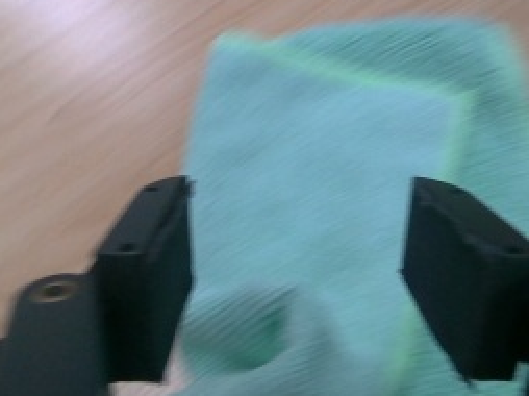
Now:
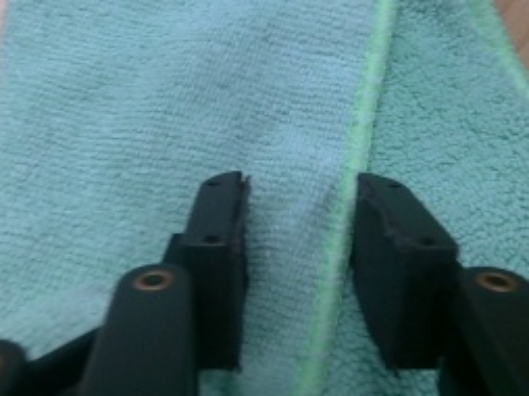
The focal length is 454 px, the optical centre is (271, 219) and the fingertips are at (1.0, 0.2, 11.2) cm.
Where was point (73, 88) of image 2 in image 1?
[241, 153]
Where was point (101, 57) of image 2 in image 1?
[260, 134]
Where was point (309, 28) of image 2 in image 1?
[406, 125]
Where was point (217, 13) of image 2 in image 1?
[342, 110]
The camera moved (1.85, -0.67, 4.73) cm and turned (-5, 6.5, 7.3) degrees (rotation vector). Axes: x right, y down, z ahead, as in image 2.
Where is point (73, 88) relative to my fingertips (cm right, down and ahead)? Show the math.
In image 1: (241, 153)
Lens distortion: small
Corrected for the turn = (241, 153) rotated by (5, -6.5, -7.3) degrees = (177, 119)
Disparity in x = 177 − 73 = 104 px
Pixels from centre = 177 − 271 = -94 px
Depth = (focal length × move right − pixels from centre × move ahead) ÷ disparity = (454 × 1.85 − (-94) × 4.73) ÷ 104 = (839.9 − (-444.62)) ÷ 104 = 1284.52 ÷ 104 = 12.4 cm
Right of the camera = (x − centre x) × depth ÷ focal length = (73 − 271) × 12.4 ÷ 454 = -5.4 cm
Down from the camera = (y − centre y) × depth ÷ focal length = (88 − 219) × 12.4 ÷ 454 = -3.6 cm
From the fingertips = (right, down, depth) − fingertips = (-5.4, -3.6, 12.4) − (1.0, 0.2, 11.2) = (-6.4, -3.8, 1.2) cm
Would closing now pinch that exact spot? no
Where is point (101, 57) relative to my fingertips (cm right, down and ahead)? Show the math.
In image 1: (260, 134)
Lens distortion: small
Corrected for the turn = (260, 134) rotated by (5, -6.5, -7.3) degrees = (194, 97)
Disparity in x = 194 − 101 = 93 px
Pixels from centre = 194 − 271 = -77 px
Depth = (focal length × move right − pixels from centre × move ahead) ÷ disparity = (454 × 1.85 − (-77) × 4.73) ÷ 93 = (839.9 − (-364.21)) ÷ 93 = 1204.11 ÷ 93 = 12.9 cm
Right of the camera = (x − centre x) × depth ÷ focal length = (101 − 271) × 12.9 ÷ 454 = -4.8 cm
Down from the camera = (y − centre y) × depth ÷ focal length = (57 − 219) × 12.9 ÷ 454 = -4.6 cm
From the fingertips = (right, down, depth) − fingertips = (-4.8, -4.6, 12.9) − (1.0, 0.2, 11.2) = (-5.8, -4.8, 1.7) cm
Would closing now pinch that exact spot? no
